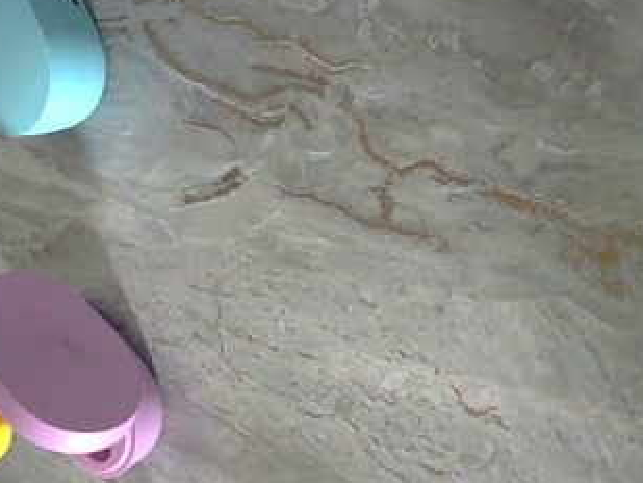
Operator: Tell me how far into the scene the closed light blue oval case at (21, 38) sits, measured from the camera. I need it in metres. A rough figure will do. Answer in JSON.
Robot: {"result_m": 0.21}
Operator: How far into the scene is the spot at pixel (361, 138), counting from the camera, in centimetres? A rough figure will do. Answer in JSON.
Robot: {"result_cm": 19}
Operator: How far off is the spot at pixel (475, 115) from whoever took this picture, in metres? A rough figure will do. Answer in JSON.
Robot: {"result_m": 0.18}
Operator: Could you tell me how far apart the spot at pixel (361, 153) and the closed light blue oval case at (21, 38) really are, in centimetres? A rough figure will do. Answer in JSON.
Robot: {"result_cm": 10}
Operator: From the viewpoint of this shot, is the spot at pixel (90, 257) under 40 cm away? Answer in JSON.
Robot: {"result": true}
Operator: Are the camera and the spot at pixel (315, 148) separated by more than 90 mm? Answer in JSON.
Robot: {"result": true}
